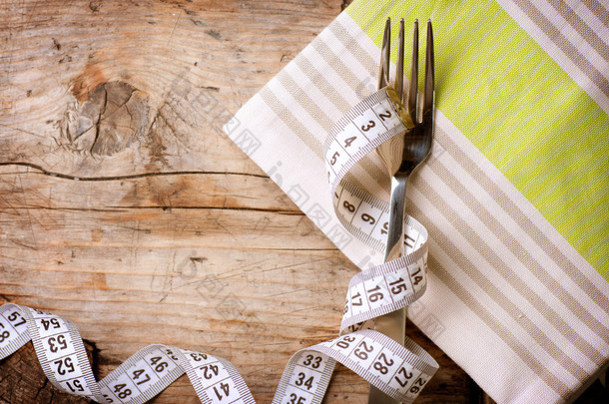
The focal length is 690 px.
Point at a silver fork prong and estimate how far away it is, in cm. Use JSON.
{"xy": [414, 76], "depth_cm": 30.2}
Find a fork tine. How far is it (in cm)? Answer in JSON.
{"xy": [429, 80], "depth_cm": 30.4}
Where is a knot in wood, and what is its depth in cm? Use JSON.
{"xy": [106, 120], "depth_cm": 34.2}
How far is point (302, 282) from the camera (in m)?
0.327
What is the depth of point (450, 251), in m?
0.308
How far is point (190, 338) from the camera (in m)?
0.328
